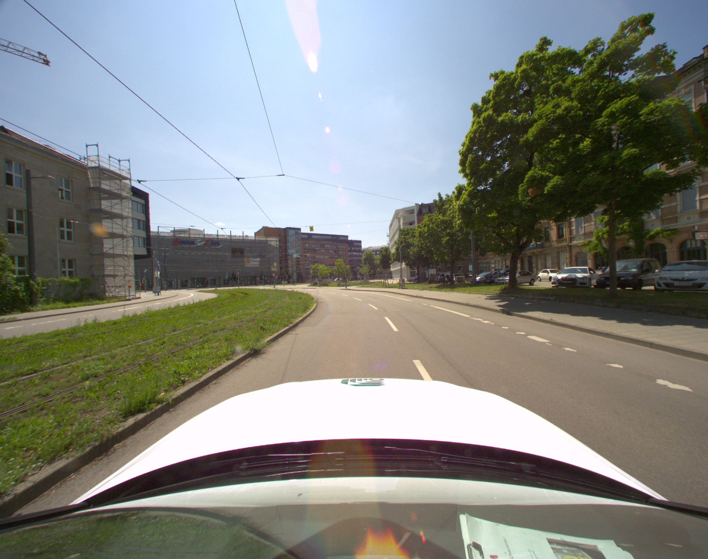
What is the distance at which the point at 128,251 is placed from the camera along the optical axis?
89.2ft

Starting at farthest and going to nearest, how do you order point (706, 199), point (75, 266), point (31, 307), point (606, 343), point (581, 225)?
point (581, 225) > point (75, 266) > point (706, 199) > point (31, 307) > point (606, 343)

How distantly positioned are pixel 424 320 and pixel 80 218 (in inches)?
1268

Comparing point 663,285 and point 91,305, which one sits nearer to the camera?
point 663,285

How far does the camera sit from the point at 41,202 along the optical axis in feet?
70.0

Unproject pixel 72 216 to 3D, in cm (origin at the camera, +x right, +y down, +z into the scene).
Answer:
(-2548, -538, 2358)

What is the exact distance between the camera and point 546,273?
106 feet

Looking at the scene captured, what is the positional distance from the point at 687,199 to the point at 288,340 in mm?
32292

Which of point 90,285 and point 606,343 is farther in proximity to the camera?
point 90,285

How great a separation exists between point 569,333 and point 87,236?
118 feet

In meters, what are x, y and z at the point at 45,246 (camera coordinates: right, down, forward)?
(-25.44, -2.52, 21.48)

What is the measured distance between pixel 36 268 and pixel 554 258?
5378 centimetres

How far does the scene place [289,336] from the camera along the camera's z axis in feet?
23.4

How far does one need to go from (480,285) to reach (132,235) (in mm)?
35625

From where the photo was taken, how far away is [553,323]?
27.8 feet

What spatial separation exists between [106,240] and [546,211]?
116 feet

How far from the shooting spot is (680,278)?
10.9 m

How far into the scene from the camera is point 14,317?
1301 cm

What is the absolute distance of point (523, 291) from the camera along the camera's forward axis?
16.4 m

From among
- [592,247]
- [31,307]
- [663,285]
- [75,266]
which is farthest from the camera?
[592,247]

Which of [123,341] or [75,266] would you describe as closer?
[123,341]

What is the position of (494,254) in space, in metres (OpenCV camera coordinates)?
(9.19, -1.55, 17.94)

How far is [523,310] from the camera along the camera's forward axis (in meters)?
10.7
